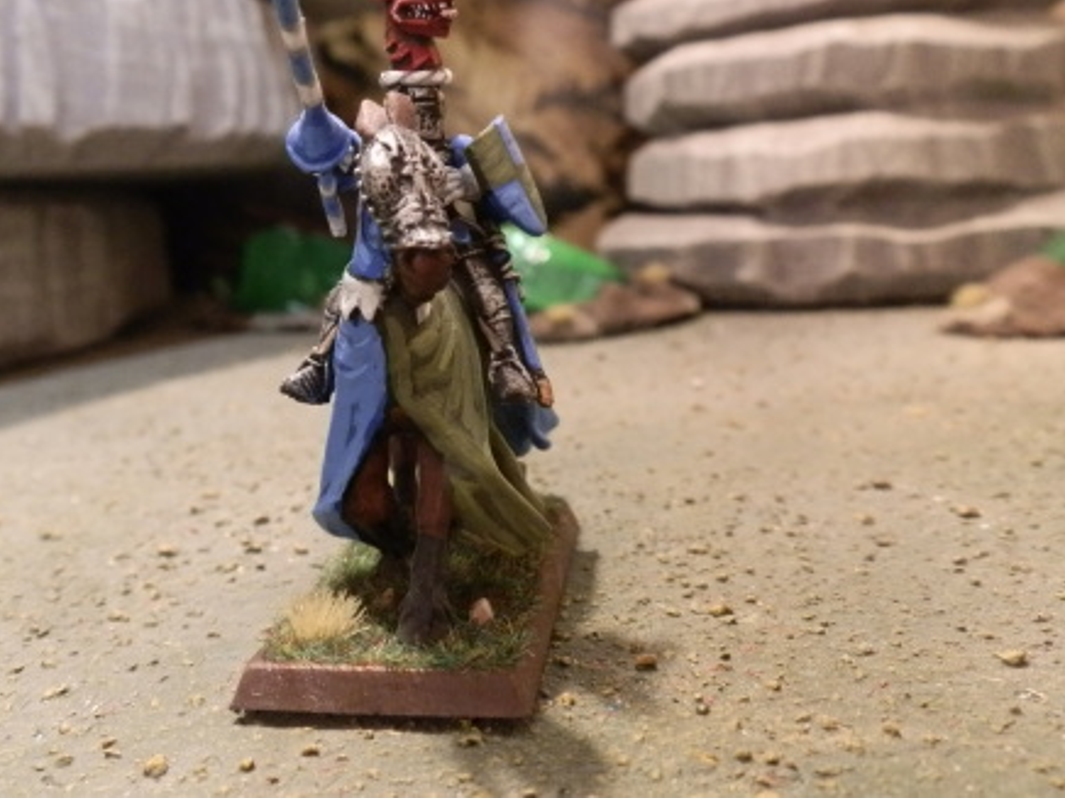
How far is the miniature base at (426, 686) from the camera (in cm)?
10.9
